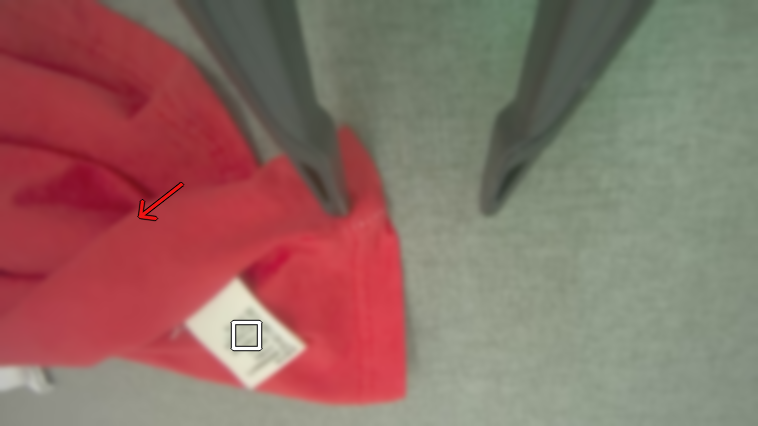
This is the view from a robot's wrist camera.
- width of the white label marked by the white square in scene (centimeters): 3
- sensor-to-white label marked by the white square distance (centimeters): 11
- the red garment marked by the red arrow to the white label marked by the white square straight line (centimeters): 5
